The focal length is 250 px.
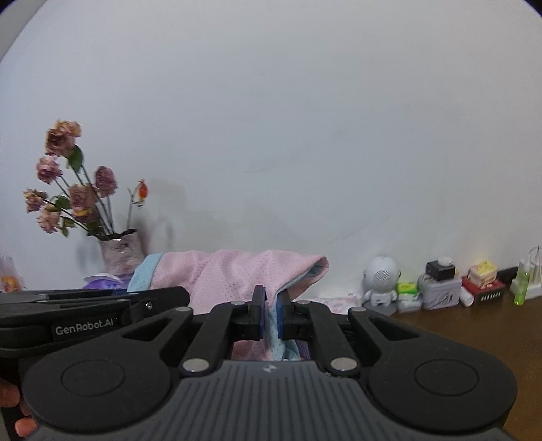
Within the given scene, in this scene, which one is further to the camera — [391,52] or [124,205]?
[124,205]

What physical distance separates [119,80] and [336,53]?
64.9 centimetres

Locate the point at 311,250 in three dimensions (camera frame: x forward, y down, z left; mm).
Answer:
(598, 49, -96)

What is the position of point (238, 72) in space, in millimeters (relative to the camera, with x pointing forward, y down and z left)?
(532, -383, 79)

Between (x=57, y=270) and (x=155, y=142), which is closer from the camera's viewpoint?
(x=155, y=142)

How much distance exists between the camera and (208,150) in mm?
592

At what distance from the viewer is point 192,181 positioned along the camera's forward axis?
61.9 cm

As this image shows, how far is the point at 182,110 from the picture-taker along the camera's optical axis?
1.906 feet

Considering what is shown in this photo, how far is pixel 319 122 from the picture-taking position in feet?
1.74

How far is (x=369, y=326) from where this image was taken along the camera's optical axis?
0.238ft

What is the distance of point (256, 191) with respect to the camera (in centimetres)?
59.3

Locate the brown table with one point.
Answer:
(474,325)

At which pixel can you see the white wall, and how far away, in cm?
(271, 135), 55.6 cm

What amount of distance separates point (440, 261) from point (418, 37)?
0.56 m

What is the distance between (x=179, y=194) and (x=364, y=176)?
1.525 ft

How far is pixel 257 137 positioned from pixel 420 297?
53.9 cm

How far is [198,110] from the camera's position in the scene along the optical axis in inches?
22.58

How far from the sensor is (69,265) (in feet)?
2.66

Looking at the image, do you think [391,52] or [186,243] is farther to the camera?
[186,243]
